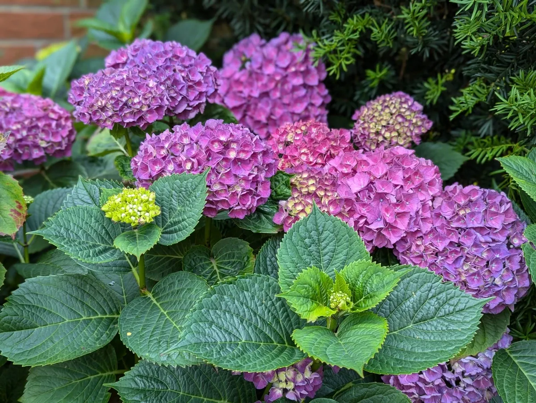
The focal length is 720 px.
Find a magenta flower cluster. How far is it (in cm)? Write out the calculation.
Location: (145, 85)
Endpoints: (69, 100), (216, 71)
Size in the image = sqrt((216 - 69)**2 + (100 - 71)**2) = 150 px
True size ~ 17.8 cm
Distance = focal length * true size / size in the image = 720 * 17.8 / 150 = 85.4 cm
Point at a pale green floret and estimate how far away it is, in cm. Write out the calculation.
Location: (131, 207)
Endpoints: (102, 208), (157, 205)
Size in the image = sqrt((157 - 102)**2 + (208 - 205)**2) = 55 px
True size ~ 5.6 cm
Distance = focal length * true size / size in the image = 720 * 5.6 / 55 = 73.3 cm
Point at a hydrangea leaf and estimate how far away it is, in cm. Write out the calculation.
Location: (236, 329)
Endpoints: (185, 325), (298, 327)
Size in the image = sqrt((298 - 185)**2 + (327 - 325)**2) = 113 px
True size ~ 10.9 cm
Distance = focal length * true size / size in the image = 720 * 10.9 / 113 = 69.5 cm
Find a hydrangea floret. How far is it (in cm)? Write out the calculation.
Location: (214, 154)
Endpoints: (140, 146), (270, 176)
Size in the image = sqrt((270 - 140)**2 + (176 - 146)**2) = 133 px
True size ~ 14.3 cm
Distance = focal length * true size / size in the image = 720 * 14.3 / 133 = 77.4 cm
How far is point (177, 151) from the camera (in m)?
0.765
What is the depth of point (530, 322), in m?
0.809
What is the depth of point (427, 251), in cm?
76.9
